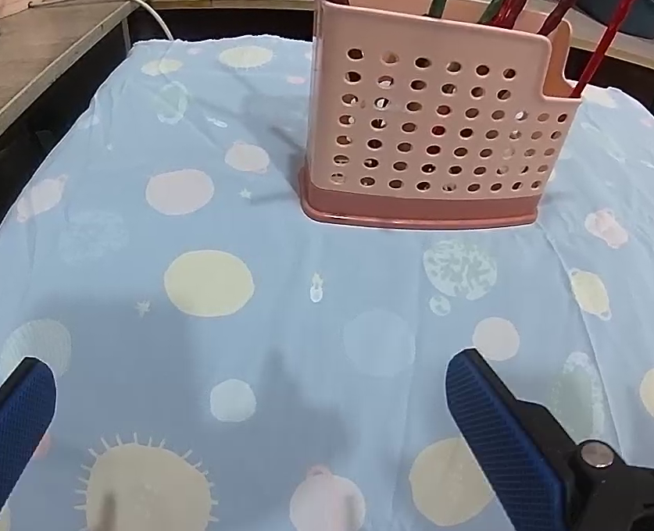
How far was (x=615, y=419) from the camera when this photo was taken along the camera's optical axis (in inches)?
9.48

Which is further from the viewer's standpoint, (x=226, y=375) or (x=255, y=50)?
(x=255, y=50)

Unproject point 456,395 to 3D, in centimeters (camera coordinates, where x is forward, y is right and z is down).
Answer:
(11.6, 3.3, 3.3)

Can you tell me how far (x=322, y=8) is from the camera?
23.0 cm

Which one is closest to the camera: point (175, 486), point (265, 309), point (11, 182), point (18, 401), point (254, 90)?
point (18, 401)

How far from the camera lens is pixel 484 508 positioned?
208 millimetres

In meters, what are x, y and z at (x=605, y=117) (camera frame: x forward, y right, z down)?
(0.492, 0.345, -0.164)

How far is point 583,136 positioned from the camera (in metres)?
0.450

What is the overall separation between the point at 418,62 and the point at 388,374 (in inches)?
6.78

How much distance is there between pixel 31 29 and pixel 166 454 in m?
0.541

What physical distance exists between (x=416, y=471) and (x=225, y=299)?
14.4 centimetres

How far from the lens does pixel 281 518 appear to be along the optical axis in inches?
7.83

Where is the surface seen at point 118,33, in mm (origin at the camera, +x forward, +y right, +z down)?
(590, -295, -336)

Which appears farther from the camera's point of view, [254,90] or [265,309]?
[254,90]

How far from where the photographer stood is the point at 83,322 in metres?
0.252

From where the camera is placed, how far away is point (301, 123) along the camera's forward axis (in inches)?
15.92

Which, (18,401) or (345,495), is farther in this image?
(345,495)

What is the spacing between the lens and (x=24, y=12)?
0.515 meters

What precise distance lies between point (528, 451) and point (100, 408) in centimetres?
21.1

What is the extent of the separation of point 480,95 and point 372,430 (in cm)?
19.8

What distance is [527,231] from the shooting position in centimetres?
33.9

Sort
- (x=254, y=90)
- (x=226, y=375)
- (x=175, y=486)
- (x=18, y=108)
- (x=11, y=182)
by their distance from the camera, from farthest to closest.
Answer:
(x=11, y=182)
(x=254, y=90)
(x=18, y=108)
(x=226, y=375)
(x=175, y=486)

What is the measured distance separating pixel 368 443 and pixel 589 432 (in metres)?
0.131
